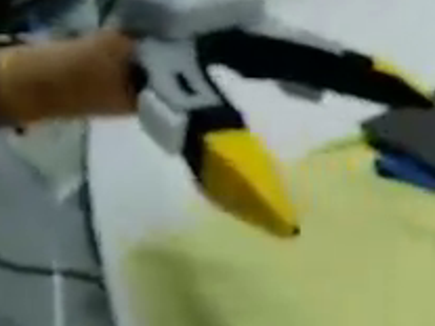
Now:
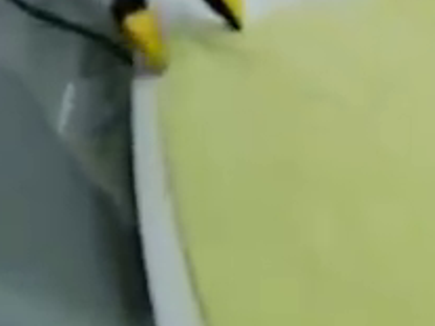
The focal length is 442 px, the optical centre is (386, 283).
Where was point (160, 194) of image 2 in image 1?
out of view
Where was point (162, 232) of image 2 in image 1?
out of view
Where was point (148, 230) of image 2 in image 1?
out of view
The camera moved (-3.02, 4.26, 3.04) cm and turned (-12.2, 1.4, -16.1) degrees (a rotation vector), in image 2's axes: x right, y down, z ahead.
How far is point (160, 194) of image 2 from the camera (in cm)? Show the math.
Same point in image 1: out of view, so can't triangulate
Depth ≈ 18.3 cm
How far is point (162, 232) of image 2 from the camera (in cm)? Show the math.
Same point in image 1: out of view, so can't triangulate
Depth ≈ 17.1 cm
